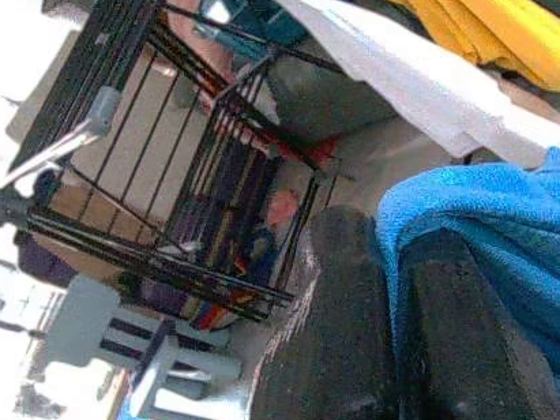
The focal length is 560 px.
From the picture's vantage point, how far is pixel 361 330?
0.213ft

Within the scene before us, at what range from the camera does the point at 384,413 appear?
0.059 metres

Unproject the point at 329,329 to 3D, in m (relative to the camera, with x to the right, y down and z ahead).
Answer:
(0.006, 0.014, 0.065)

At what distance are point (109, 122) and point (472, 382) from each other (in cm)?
60.8

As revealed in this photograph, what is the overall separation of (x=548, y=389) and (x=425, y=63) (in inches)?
29.44

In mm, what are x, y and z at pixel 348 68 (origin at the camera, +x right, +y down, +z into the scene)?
(99, -203, 795)

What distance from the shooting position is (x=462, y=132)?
0.807 metres

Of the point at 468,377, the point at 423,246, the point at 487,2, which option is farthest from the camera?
the point at 487,2

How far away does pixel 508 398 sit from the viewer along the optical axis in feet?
0.187

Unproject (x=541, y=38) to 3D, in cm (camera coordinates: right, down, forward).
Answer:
(36.4, -23.9, 73.5)

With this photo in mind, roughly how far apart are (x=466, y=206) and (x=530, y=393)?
0.111ft

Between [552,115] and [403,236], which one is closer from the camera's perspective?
[403,236]

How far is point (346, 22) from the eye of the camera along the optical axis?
74.1 centimetres

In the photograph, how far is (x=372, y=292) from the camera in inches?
2.79

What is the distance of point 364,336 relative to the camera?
6.4 cm

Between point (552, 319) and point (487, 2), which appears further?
point (487, 2)

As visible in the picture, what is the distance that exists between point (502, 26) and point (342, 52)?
8.92 inches

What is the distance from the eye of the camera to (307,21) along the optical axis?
0.752 m

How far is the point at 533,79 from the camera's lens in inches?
31.80

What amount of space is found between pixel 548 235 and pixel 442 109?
735 millimetres

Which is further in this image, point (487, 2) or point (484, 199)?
point (487, 2)

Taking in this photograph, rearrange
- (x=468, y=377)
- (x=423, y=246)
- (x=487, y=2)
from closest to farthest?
(x=468, y=377) → (x=423, y=246) → (x=487, y=2)
